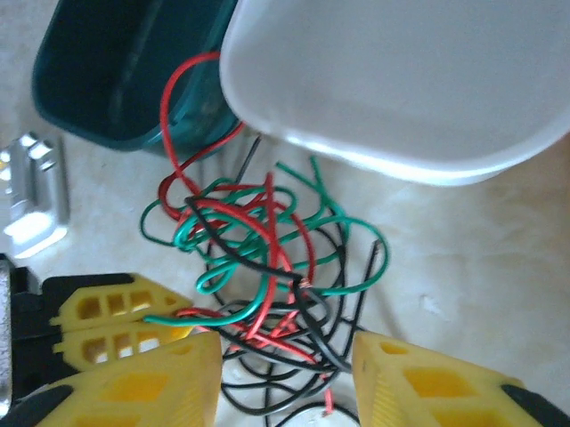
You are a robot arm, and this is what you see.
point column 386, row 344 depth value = 8.0 cm
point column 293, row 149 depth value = 23.0 cm
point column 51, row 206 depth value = 30.5 cm
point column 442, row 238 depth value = 18.4 cm
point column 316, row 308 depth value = 20.3 cm
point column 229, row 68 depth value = 18.4 cm
